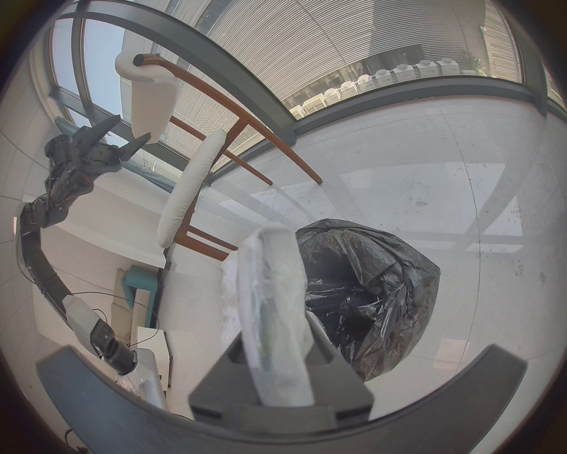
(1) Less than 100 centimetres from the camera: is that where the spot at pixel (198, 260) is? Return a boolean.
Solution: False
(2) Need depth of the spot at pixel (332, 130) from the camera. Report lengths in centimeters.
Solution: 70.4
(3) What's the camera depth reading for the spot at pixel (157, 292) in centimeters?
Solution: 183.8
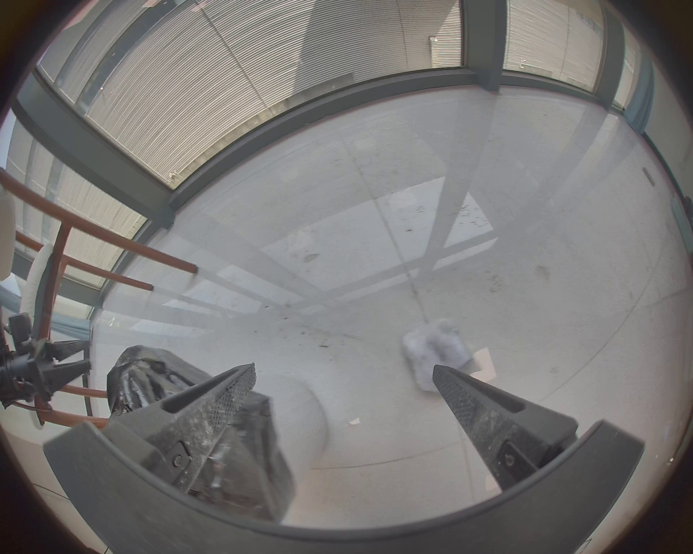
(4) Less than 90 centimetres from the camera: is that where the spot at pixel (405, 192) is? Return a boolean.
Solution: True
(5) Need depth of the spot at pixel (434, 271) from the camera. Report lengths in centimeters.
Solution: 30.2
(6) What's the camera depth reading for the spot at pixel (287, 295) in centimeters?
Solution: 36.1
